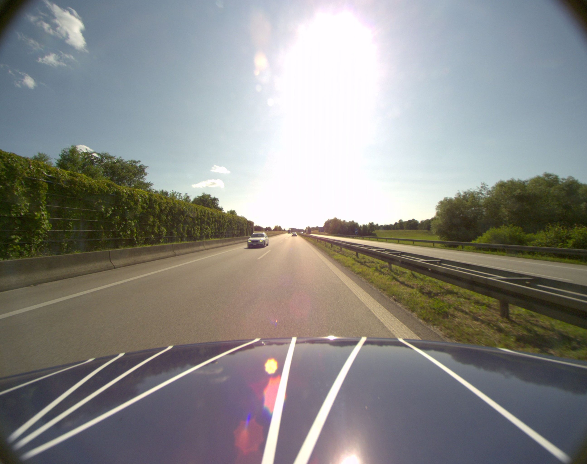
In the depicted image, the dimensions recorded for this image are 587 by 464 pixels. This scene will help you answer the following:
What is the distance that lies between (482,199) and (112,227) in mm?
49920

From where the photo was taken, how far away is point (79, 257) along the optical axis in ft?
27.3

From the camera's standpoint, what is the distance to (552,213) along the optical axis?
31472 millimetres

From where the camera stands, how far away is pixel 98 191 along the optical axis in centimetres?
1068

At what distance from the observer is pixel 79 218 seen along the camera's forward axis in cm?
1001

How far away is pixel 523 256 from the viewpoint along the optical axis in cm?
1406

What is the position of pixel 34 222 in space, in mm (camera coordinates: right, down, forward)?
(-10191, -470, 8086)

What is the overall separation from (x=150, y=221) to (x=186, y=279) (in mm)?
9391

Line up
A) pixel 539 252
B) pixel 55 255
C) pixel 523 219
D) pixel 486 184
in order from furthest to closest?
pixel 486 184, pixel 523 219, pixel 539 252, pixel 55 255

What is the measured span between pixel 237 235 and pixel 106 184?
2583 cm

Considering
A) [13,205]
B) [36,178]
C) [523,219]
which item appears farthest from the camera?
[523,219]

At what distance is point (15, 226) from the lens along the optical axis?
767 cm

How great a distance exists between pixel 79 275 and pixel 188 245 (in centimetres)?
864

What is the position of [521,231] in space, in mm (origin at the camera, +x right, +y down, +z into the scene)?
(19313, -226, 17519)

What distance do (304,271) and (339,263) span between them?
2551 millimetres

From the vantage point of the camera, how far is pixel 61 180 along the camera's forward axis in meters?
9.01

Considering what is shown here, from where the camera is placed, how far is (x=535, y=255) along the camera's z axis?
15.1 meters

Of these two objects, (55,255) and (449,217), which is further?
(449,217)

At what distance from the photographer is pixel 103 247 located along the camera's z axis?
1134cm

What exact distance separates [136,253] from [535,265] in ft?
69.2

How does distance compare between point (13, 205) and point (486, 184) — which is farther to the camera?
point (486, 184)

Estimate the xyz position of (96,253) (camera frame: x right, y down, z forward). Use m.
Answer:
(-10.30, 1.00, 10.69)

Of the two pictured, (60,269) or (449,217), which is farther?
(449,217)
